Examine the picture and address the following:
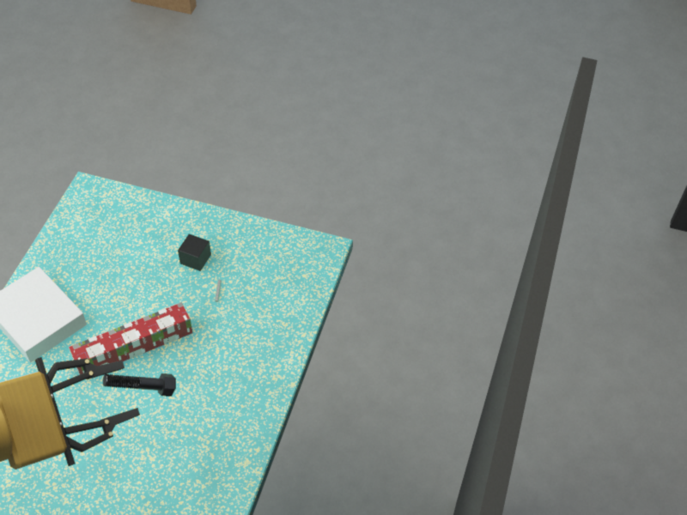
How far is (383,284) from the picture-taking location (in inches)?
110.62

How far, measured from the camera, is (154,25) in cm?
348.7

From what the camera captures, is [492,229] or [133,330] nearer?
[133,330]

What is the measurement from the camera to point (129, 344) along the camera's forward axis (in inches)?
59.69

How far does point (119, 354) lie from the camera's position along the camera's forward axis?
5.000 feet

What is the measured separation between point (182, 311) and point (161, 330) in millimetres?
47

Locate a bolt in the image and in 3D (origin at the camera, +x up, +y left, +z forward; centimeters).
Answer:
[142, 383], at (-15.4, 24.5, 118.6)

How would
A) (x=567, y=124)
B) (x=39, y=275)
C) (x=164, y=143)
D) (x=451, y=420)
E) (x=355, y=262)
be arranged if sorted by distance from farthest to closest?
(x=164, y=143), (x=355, y=262), (x=451, y=420), (x=39, y=275), (x=567, y=124)

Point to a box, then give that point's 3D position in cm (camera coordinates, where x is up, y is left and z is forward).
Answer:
(135,337), at (-12.6, 32.6, 151.9)

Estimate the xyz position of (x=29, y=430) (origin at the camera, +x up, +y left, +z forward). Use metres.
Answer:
(-0.194, 0.352, 1.089)

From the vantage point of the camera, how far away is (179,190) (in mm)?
3012

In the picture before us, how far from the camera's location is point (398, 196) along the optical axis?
9.896ft

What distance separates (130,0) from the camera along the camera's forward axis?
356.9 centimetres

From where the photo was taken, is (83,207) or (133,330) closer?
(133,330)

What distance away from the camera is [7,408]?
3.557 feet

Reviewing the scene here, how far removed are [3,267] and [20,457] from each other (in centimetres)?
186.0

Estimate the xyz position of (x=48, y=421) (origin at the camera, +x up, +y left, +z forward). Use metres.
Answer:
(-0.187, 0.335, 1.103)

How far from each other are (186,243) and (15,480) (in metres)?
0.467

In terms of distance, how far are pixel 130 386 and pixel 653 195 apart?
2.264 m
